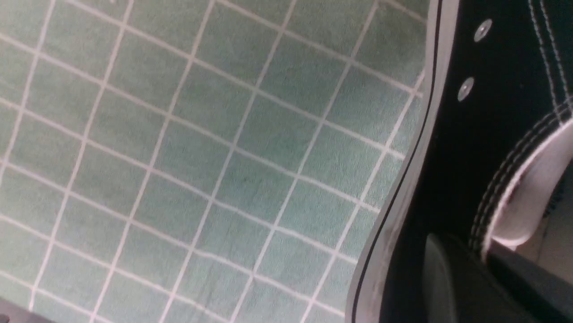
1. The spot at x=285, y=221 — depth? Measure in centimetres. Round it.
27 cm
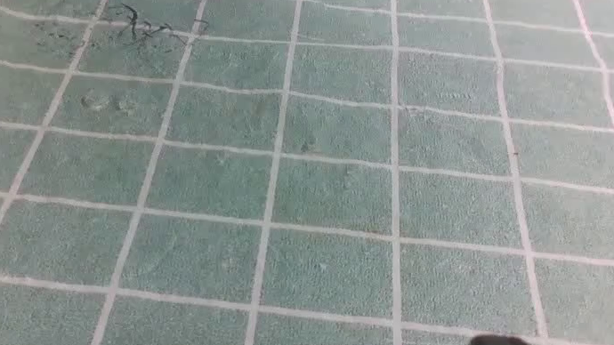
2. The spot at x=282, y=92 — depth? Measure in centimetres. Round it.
34 cm
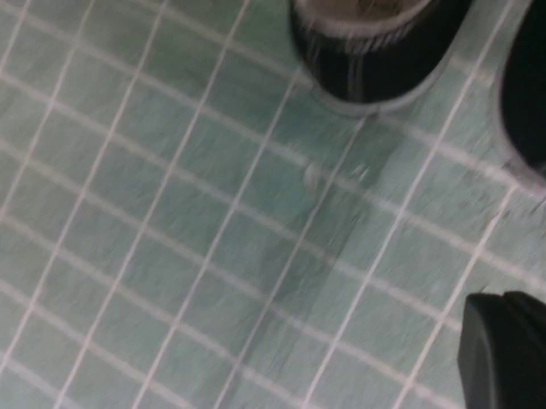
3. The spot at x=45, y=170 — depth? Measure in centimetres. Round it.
34 cm
